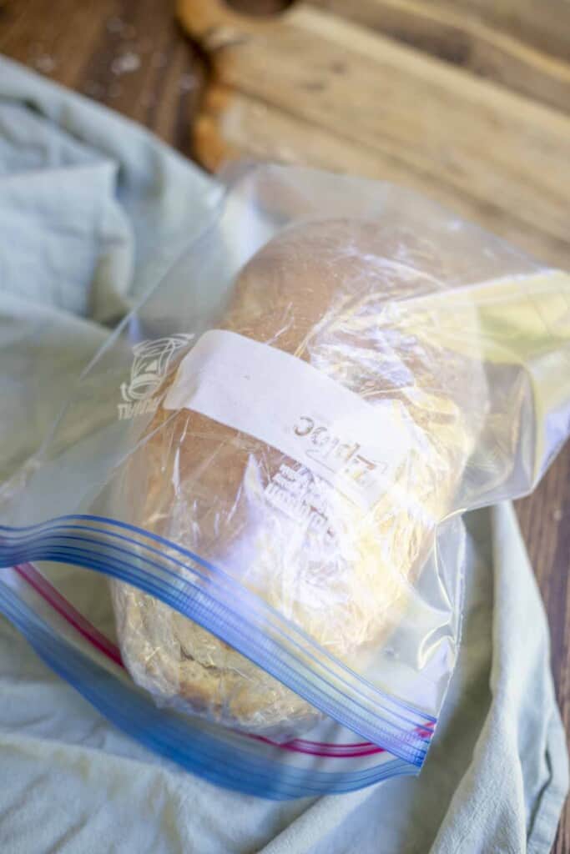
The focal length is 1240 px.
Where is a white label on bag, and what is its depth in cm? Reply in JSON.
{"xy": [293, 412], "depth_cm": 47.1}
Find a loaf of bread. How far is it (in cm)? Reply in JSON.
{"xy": [237, 472], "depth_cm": 46.1}
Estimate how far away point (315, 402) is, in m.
0.477
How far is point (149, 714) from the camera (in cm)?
52.5
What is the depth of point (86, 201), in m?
0.689
